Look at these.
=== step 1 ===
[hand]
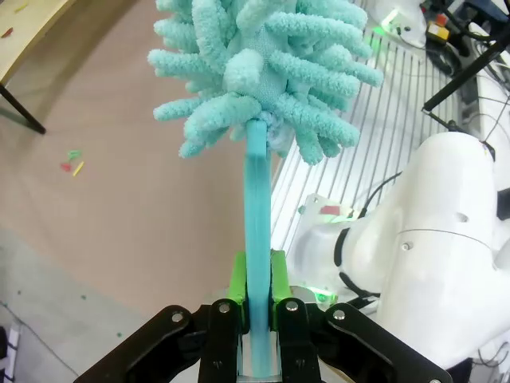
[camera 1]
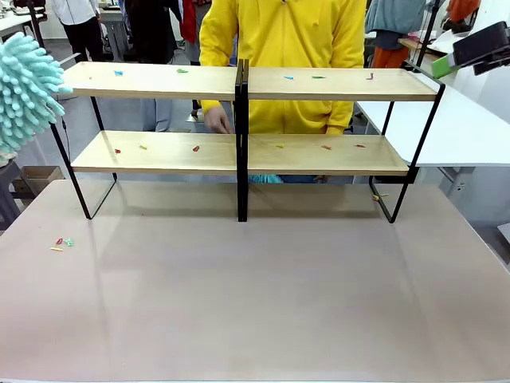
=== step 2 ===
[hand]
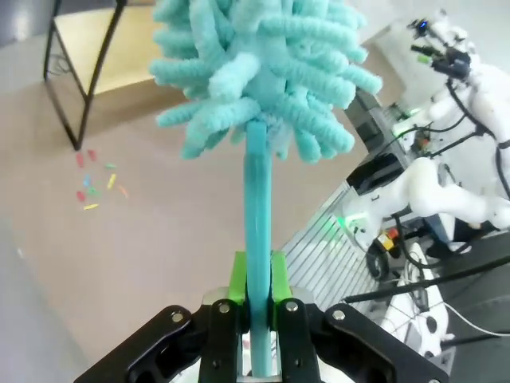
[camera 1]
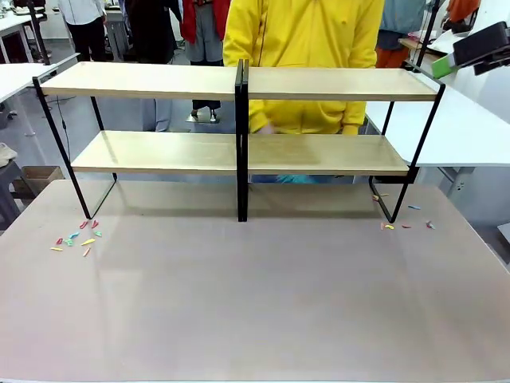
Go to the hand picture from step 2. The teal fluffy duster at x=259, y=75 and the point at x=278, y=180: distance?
~0.687 m

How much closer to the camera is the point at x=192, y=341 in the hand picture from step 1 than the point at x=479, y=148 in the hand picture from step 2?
2.198 m

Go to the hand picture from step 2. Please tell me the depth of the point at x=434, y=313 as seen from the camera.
~1.183 m

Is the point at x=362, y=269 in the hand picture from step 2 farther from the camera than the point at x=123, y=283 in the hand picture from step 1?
yes

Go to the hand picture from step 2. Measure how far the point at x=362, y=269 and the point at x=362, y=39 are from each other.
~1.923 m

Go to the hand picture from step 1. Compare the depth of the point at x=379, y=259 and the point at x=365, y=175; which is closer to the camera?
the point at x=379, y=259

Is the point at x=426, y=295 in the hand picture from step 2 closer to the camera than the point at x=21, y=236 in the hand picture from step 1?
no

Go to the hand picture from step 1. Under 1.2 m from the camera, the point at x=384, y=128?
yes

